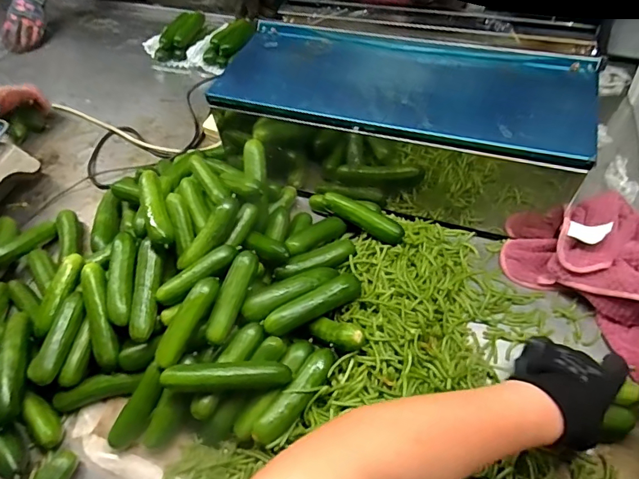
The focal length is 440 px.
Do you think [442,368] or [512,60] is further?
[512,60]

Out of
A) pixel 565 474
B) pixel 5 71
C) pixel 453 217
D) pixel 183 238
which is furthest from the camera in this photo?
pixel 5 71

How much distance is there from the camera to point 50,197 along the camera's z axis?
745 millimetres

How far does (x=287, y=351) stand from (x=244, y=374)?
0.065 m

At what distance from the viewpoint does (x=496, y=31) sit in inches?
24.96

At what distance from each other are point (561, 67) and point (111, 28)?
3.294 feet

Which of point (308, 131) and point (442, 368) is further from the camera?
point (308, 131)

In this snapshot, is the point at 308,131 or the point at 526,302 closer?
the point at 526,302

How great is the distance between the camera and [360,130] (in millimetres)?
551

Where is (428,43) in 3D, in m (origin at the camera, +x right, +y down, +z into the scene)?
(0.160, -0.287, 0.649)

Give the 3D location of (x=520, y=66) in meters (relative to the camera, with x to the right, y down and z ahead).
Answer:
(0.268, -0.231, 0.591)

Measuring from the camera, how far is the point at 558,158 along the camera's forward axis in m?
0.480

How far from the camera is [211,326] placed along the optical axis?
1.621 ft

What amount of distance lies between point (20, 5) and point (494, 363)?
1.255 metres

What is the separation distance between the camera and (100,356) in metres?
0.509

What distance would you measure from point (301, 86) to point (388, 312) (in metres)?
0.320

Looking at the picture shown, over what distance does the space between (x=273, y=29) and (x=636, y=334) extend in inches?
25.17

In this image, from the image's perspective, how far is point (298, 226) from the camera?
62.3 cm

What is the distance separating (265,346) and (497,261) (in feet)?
1.088

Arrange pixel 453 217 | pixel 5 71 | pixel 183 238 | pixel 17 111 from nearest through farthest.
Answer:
pixel 183 238 → pixel 453 217 → pixel 17 111 → pixel 5 71

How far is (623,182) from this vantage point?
637 mm

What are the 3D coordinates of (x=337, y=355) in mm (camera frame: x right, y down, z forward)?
(20, 129, 494)

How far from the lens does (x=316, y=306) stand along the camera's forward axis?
0.513 meters
